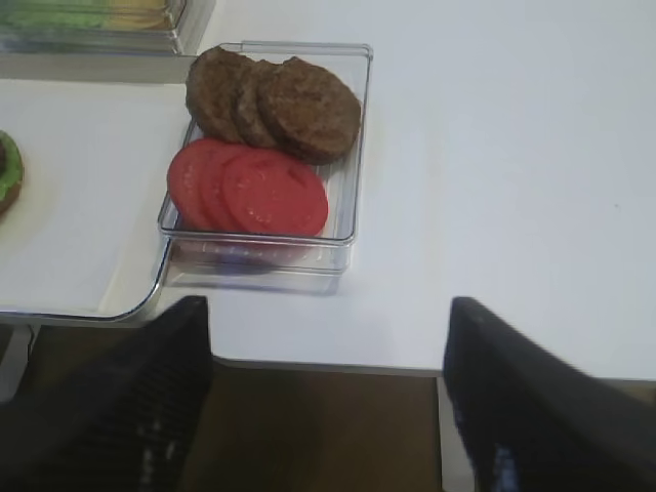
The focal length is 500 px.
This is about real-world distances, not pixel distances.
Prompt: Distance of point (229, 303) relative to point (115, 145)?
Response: 18.8 centimetres.

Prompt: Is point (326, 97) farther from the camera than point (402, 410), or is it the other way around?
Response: Point (402, 410).

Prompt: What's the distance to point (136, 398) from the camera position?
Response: 7.8 centimetres.

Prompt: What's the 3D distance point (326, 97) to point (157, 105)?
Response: 16.2 centimetres.

